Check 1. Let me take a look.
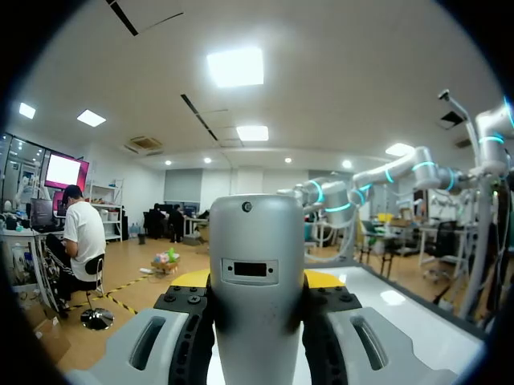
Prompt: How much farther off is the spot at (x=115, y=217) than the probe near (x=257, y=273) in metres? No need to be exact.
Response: about 3.3 meters

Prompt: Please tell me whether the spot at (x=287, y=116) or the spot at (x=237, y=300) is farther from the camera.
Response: the spot at (x=287, y=116)

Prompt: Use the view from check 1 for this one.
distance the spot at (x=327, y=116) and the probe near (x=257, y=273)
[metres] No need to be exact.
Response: about 3.1 meters

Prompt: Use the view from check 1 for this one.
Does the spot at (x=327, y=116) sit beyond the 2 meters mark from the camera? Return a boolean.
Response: true

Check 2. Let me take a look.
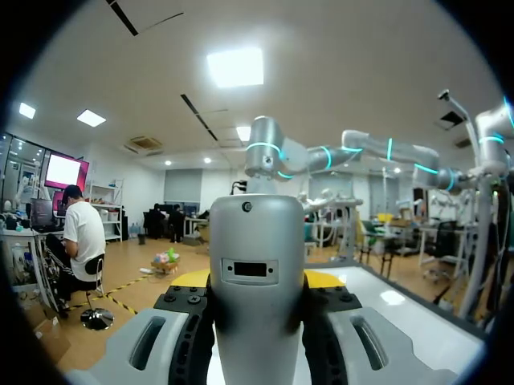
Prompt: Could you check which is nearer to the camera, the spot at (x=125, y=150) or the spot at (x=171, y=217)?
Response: the spot at (x=125, y=150)

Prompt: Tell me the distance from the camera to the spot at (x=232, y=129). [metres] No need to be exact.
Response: about 3.2 meters

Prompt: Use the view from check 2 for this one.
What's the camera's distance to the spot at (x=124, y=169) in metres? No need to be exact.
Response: about 3.8 meters

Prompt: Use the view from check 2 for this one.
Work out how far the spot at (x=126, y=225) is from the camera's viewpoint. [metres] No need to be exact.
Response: about 3.7 meters

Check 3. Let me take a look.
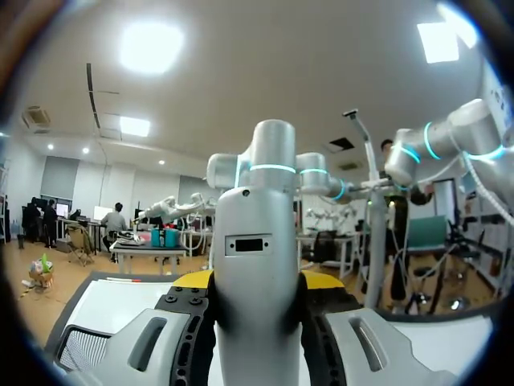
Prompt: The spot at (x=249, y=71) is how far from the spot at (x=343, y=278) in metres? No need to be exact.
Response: about 3.4 meters

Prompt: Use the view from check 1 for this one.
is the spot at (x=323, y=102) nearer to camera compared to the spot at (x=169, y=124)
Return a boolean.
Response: true

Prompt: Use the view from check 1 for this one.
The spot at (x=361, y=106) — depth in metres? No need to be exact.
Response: about 2.0 meters

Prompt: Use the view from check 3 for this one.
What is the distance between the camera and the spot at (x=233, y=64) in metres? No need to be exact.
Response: about 1.4 meters

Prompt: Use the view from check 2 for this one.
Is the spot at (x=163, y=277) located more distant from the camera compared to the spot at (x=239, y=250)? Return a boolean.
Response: true

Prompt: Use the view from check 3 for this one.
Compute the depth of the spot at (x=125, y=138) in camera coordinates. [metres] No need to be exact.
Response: about 2.6 meters

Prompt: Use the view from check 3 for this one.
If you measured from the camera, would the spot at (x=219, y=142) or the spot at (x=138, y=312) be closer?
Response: the spot at (x=138, y=312)

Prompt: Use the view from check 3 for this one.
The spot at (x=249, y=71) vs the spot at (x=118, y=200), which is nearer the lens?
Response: the spot at (x=249, y=71)

